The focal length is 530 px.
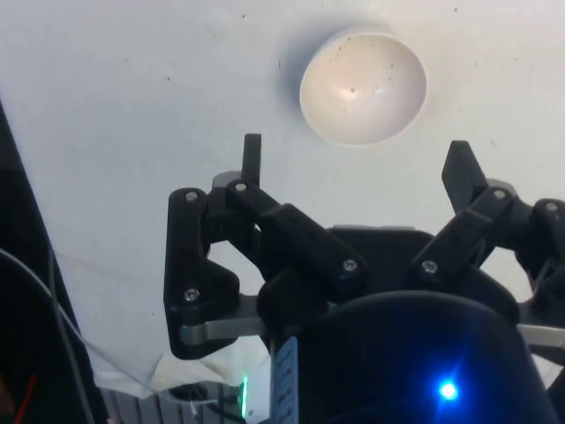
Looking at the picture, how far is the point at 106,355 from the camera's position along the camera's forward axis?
92.6 centimetres

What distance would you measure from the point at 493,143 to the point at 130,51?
396 millimetres

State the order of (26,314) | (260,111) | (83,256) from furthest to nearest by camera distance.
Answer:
(26,314) → (83,256) → (260,111)

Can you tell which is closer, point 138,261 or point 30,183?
point 30,183

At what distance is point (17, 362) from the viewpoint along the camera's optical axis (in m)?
1.139

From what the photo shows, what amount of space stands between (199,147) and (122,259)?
23.6 cm

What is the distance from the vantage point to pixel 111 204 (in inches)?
26.84

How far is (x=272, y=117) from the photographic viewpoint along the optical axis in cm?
58.2

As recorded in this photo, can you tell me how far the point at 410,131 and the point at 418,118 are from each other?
0.055 ft

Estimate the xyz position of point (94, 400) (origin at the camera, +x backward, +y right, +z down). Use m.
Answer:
(-1.034, -0.363, 0.342)

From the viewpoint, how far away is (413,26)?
507mm

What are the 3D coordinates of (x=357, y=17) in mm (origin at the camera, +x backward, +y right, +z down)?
(-502, 68, -190)

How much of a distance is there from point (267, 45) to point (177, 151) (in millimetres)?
169

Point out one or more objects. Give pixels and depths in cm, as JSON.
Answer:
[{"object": "bowl", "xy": [362, 86], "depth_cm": 54.5}]

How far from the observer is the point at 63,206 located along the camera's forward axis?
685 millimetres

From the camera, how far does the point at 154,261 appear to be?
75.6cm

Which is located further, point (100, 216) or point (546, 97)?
point (100, 216)

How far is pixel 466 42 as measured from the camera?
517 millimetres
